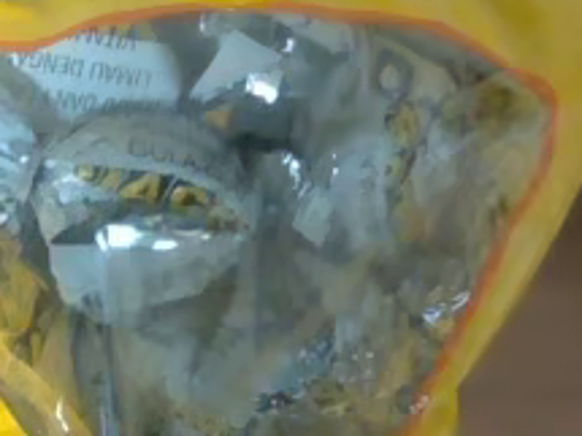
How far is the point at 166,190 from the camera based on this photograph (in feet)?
0.304

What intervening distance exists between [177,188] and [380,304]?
2.7 centimetres

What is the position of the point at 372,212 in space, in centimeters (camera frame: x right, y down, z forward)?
(0.8, -0.1, 10.1)

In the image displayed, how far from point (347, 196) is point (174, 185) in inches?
0.77

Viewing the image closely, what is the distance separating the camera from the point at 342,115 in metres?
0.099

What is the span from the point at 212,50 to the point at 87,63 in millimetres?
14

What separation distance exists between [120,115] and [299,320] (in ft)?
0.098

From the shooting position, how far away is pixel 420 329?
0.347 ft

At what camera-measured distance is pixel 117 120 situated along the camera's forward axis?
0.094 m

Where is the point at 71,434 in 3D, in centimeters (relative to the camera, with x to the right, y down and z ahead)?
(-2.2, 2.2, 8.6)

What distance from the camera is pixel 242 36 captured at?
9.6 centimetres

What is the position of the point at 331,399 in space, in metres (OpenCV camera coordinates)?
(0.004, 0.020, 0.101)

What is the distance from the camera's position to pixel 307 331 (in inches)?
3.88

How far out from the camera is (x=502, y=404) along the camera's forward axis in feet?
0.747

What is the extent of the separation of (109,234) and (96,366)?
1.4 centimetres

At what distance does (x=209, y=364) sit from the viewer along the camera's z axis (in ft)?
0.307

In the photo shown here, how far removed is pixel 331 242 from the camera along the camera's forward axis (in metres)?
0.100
